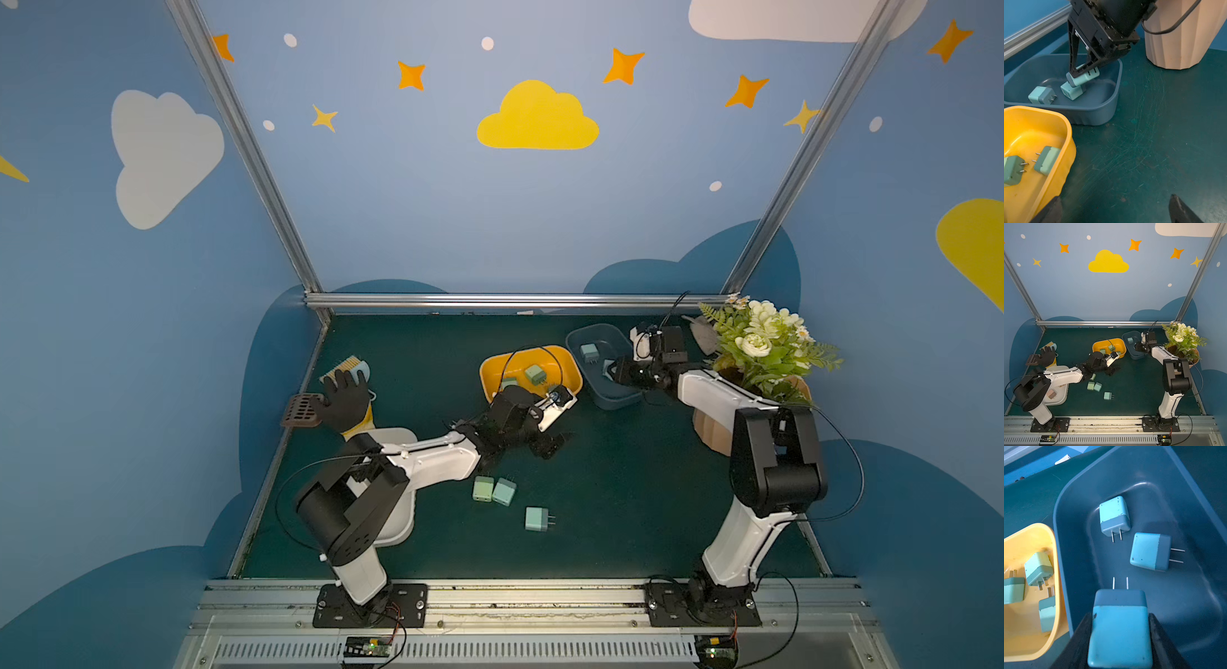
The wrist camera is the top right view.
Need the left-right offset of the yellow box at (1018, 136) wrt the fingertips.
Left by 7.3 in
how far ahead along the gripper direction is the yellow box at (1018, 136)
6.0 in
